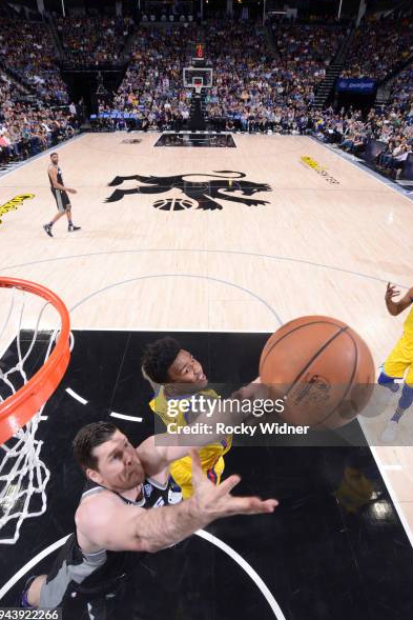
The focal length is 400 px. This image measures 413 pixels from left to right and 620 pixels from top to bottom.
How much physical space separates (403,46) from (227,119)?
12.1m

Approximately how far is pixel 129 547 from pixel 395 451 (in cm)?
256

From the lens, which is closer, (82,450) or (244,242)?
(82,450)

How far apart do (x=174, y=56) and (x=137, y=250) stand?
943 inches

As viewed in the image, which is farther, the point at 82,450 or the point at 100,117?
the point at 100,117

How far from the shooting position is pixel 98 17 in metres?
28.0

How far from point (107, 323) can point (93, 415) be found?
1548 millimetres

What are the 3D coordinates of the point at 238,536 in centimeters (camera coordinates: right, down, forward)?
(20, 143, 255)

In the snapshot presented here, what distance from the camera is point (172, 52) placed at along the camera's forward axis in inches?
1011

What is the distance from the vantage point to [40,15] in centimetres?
2630

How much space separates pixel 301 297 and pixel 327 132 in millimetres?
15565

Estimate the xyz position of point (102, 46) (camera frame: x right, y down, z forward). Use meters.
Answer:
(-6.66, -16.82, 25.53)

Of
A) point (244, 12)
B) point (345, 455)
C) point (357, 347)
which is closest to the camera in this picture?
point (357, 347)

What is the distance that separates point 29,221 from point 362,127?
48.2ft

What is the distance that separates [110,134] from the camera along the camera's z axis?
1930 cm

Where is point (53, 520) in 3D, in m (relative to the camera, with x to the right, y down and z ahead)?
(-0.99, 1.36, 2.59)

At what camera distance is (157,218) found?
819 centimetres

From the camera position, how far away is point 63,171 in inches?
466

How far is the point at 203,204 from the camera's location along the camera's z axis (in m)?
9.09

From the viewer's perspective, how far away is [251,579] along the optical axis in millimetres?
2325

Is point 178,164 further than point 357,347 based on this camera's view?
Yes

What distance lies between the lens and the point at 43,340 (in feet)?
14.5

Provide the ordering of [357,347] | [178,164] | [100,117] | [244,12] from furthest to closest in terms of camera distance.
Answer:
[244,12]
[100,117]
[178,164]
[357,347]
